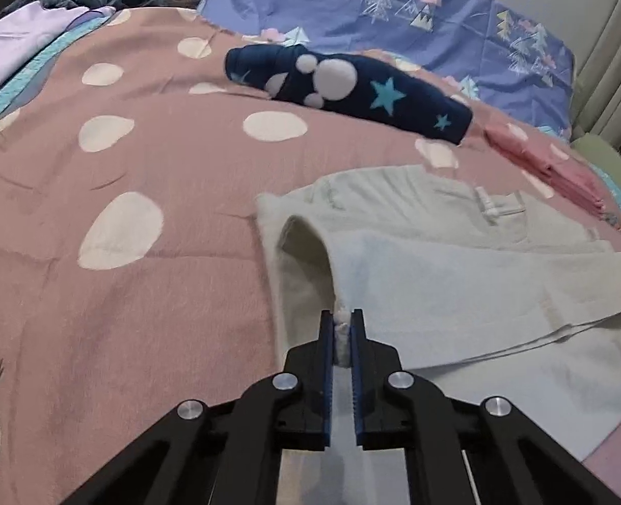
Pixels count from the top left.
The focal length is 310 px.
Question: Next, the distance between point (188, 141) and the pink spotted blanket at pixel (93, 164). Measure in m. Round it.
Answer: About 0.10 m apart.

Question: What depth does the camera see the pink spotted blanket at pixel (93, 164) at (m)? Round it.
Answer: 0.24 m from the camera.

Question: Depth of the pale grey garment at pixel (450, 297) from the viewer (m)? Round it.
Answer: Close to 0.19 m.

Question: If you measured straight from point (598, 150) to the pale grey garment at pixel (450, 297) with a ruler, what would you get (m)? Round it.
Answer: About 1.38 m apart.

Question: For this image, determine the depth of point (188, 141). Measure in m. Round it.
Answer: It's roughly 0.27 m from the lens.

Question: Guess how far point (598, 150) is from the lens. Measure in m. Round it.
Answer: Close to 0.85 m.

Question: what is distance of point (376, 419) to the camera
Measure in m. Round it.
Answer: Approximately 0.07 m.

